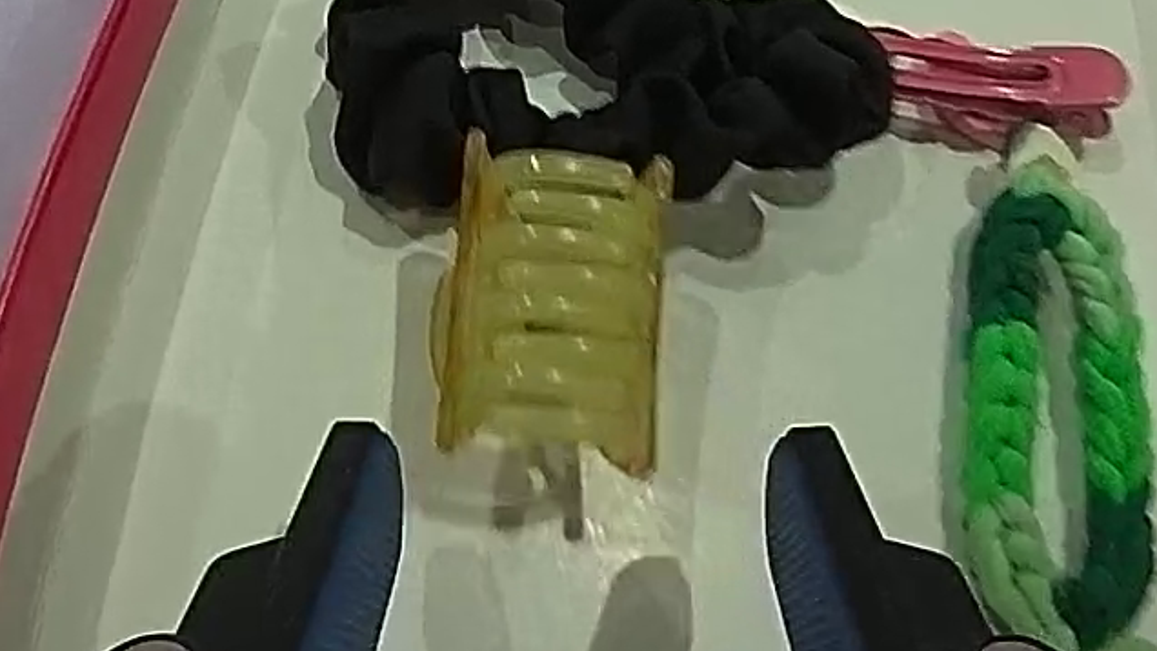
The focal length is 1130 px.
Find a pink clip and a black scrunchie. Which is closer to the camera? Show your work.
Pink clip: pixel (972, 97), depth ≈ 18.6 cm
Black scrunchie: pixel (719, 80), depth ≈ 16.4 cm
Compare the depths: 16.4 < 18.6
Answer: black scrunchie
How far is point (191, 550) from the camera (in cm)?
13.4
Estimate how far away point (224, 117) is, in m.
0.165
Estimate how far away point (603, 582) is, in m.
0.145
